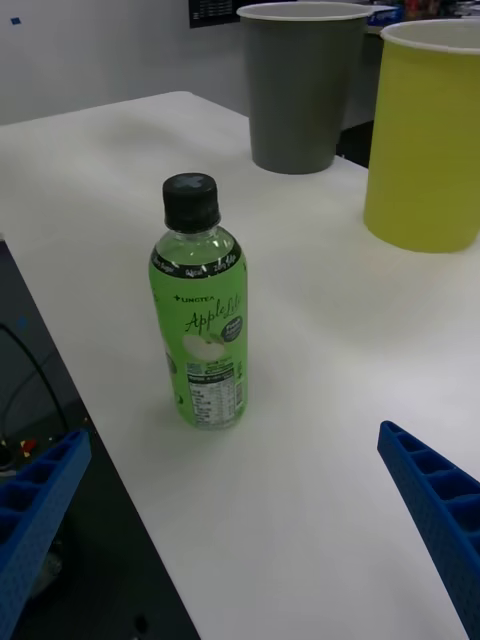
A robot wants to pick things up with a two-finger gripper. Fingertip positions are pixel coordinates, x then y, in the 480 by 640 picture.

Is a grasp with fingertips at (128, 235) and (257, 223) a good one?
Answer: Yes

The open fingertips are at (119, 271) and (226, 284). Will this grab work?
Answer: No

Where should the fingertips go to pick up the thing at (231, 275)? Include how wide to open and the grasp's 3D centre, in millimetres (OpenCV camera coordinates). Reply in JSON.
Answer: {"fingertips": [[126, 247], [259, 240]], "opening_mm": 75, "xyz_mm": [-25, -45, 222]}

